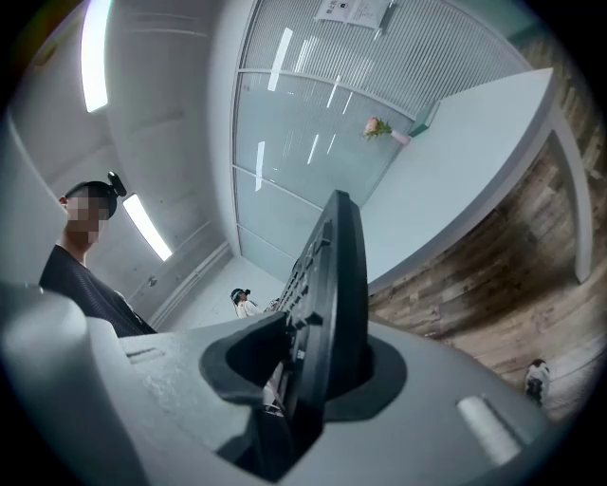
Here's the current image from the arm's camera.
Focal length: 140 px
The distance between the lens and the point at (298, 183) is 5 feet.
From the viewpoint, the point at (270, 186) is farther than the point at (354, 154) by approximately 2 feet.
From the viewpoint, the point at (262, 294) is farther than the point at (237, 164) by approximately 4 feet.
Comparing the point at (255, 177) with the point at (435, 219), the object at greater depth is the point at (255, 177).
